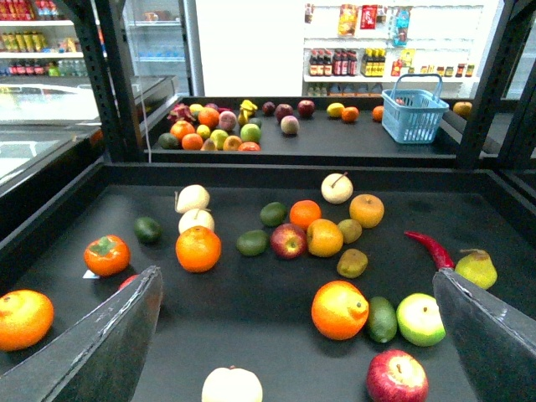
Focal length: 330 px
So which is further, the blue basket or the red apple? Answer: blue basket
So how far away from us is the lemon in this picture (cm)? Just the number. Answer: 74.4
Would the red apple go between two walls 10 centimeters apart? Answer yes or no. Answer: yes
